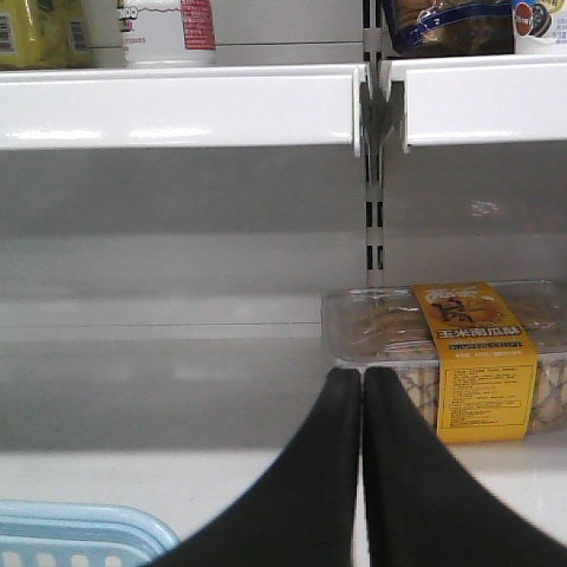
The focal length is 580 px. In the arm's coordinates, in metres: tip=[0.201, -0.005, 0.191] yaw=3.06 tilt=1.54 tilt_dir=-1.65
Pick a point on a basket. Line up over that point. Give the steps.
Basket: pixel (65, 529)
Where the gripper would land: below the picture
Gap right in the picture: about -0.146 m
Gap up in the picture: about 0.113 m
Picture right, in the arm's axes = (cos(yaw), sin(yaw)) = (cos(3.06), sin(3.06)) = (-0.997, 0.082)
Picture up, in the arm's axes = (-sin(yaw), cos(yaw)) = (-0.082, -0.997)
Move = gap right * picture right + gap up * picture up = -0.146 * (-0.997, 0.082) + 0.113 * (-0.082, -0.997) = (0.136, -0.125) m
New position = tip + move = (0.201, -0.005) + (0.136, -0.125) = (0.337, -0.130) m
Length of the move = sqrt(0.136^2 + (-0.125)^2) = 0.185 m
Lined up before moving (within 0.02 m)? 0.185 >= 0.02, so no
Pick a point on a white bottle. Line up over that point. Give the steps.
White bottle: pixel (165, 28)
Where the gripper would land: below the picture
Gap right in the picture: about -0.101 m
Gap up in the picture: about 0.247 m
Picture right, in the arm's axes = (cos(yaw), sin(yaw)) = (cos(3.06), sin(3.06)) = (-0.997, 0.082)
Picture up, in the arm's axes = (-sin(yaw), cos(yaw)) = (-0.082, -0.997)
Move = gap right * picture right + gap up * picture up = -0.101 * (-0.997, 0.082) + 0.247 * (-0.082, -0.997) = (0.080, -0.255) m
New position = tip + move = (0.201, -0.005) + (0.080, -0.255) = (0.281, -0.260) m
Length of the move = sqrt(0.080^2 + (-0.255)^2) = 0.267 m
Lined up before moving (within 0.02 m)? 0.267 >= 0.02, so no
